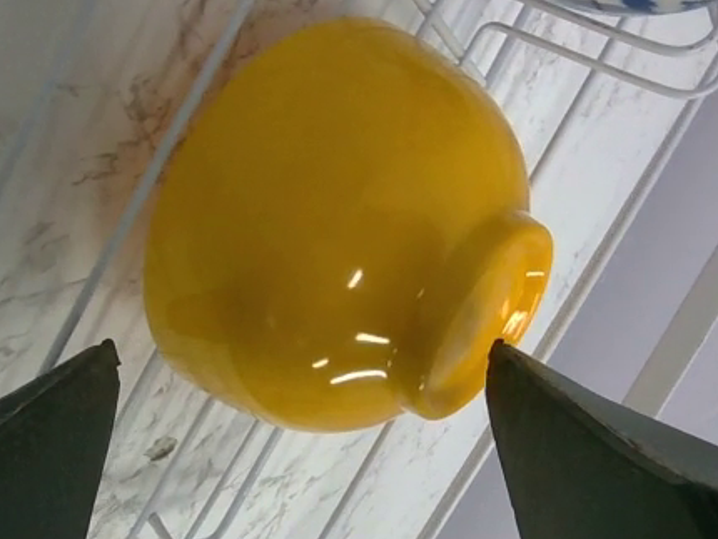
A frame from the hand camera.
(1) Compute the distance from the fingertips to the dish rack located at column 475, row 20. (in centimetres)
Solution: Approx. 15.6cm
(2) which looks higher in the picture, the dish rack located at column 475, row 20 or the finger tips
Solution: The dish rack located at column 475, row 20
